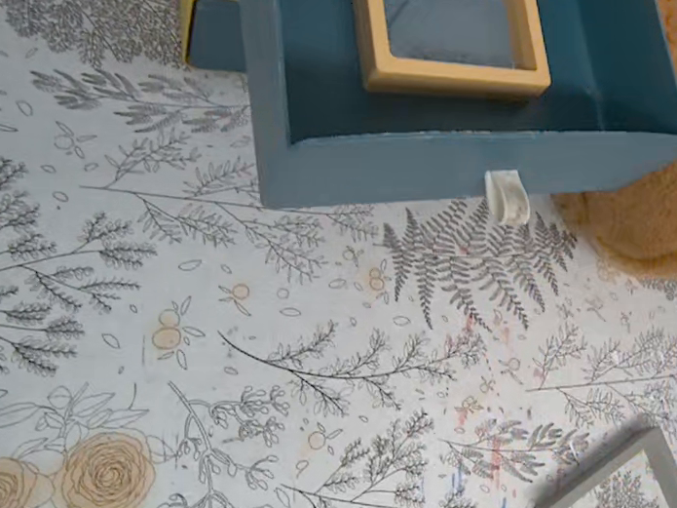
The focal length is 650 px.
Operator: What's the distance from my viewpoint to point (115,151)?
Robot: Close to 42.1 centimeters.
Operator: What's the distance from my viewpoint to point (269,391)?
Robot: Close to 40.3 centimeters.
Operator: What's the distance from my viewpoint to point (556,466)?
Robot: Close to 43.1 centimeters.
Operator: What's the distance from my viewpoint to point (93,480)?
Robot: Close to 37.4 centimeters.
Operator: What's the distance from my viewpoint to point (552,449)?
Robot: Close to 43.4 centimeters.
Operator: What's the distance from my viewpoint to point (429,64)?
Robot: Close to 29.0 centimeters.
